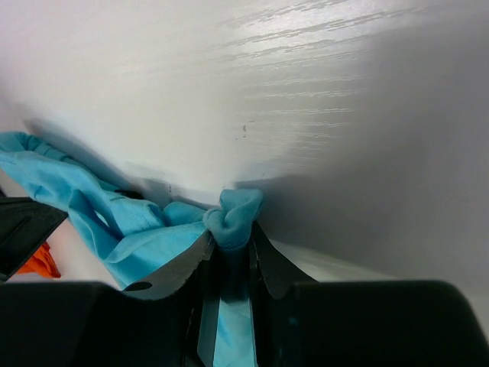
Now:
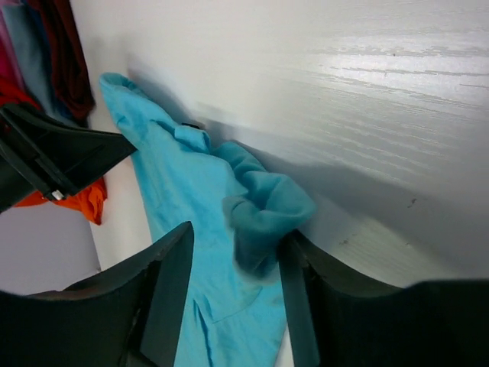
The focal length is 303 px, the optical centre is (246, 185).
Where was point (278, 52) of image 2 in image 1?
[74, 27]
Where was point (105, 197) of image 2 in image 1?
[48, 248]
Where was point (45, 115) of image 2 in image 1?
out of view
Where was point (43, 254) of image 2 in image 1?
hidden
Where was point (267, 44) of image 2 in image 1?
[63, 24]
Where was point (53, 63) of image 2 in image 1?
out of view
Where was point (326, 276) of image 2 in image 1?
on the gripper
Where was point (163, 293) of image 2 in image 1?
on the gripper
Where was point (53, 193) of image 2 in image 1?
out of view
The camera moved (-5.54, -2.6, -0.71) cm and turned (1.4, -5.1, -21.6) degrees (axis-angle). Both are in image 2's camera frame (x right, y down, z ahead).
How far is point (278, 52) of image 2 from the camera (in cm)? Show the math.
In image 1: (74, 27)
Lens distortion: small
With the camera's turn undone = (74, 27) rotated by (-1.4, 5.1, 21.6) degrees = (174, -3)
Parallax in x = 174 − 278 = -104 px
Pixels from centre = 174 − 246 = -72 px
Depth = (focal length × move right − pixels from centre × move ahead) / parallax = (303 × (-5.54) − (-72) × (-0.71)) / (-104) = (-1678.62 − 51.12) / (-104) = -1729.74 / (-104) = 16.6 cm
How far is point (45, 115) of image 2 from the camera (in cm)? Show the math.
In image 1: out of view, so can't triangulate
Depth by eye ≈ 29.6 cm
